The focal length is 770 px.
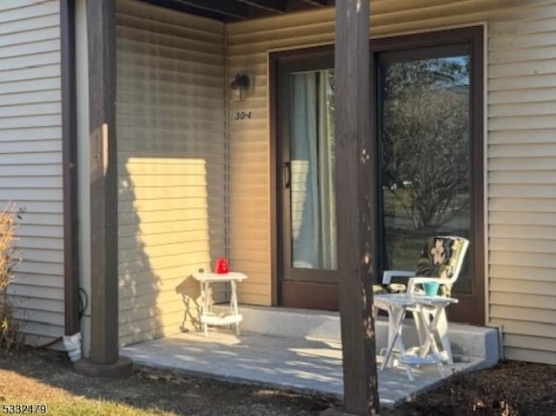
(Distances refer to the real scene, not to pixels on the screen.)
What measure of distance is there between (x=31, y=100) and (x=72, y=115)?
57cm

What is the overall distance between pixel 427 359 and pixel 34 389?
89.8 inches

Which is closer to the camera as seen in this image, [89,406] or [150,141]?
[89,406]

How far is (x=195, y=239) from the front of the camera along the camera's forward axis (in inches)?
238

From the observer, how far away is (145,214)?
559 cm

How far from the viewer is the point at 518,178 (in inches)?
195

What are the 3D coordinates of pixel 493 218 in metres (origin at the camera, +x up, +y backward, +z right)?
(-0.07, -5.07, 1.42)

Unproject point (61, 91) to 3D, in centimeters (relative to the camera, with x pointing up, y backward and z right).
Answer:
(81, -533, -150)

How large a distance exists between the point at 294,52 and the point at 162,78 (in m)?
1.03

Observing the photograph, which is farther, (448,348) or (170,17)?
(170,17)

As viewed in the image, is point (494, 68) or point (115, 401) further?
point (494, 68)

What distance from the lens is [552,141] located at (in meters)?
4.81

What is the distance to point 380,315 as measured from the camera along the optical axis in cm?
555

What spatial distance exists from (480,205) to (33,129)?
321 cm

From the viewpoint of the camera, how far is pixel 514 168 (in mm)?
4961

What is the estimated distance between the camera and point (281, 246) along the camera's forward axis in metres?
6.05

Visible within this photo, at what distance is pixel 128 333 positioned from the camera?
5.43 m

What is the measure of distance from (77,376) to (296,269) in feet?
6.36

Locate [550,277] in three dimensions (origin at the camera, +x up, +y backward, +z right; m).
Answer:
(-0.44, -4.85, 1.72)

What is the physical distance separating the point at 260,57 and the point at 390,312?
248 cm

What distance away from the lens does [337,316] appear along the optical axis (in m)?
5.52
